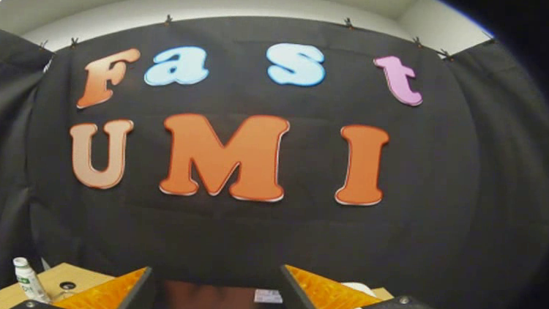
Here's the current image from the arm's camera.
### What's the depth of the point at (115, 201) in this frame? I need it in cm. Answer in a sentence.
The point at (115, 201) appears at a camera distance of 68.4 centimeters.

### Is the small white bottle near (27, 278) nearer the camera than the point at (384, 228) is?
yes

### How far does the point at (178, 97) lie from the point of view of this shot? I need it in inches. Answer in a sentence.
Along the camera's viewing axis, the point at (178, 97) is 28.5 inches out.

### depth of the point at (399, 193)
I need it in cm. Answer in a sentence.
Looking through the camera, the point at (399, 193) is about 73.2 centimeters away.

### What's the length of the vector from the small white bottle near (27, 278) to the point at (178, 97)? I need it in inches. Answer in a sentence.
The direct distance between the small white bottle near (27, 278) and the point at (178, 97) works out to 30.6 inches.

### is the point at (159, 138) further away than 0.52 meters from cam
yes

